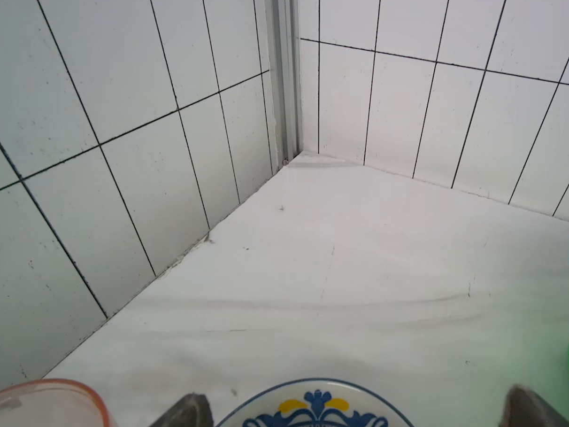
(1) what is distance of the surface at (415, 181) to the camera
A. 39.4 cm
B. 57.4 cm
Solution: A.
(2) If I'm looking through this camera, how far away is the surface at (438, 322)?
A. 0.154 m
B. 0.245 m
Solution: B.
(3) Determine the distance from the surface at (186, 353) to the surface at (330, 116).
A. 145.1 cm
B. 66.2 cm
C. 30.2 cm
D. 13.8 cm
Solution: C.
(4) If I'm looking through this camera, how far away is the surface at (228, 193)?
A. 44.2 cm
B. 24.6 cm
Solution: A.
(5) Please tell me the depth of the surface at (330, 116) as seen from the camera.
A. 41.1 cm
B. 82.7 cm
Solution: A.
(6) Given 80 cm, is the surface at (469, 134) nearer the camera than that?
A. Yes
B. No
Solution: A.
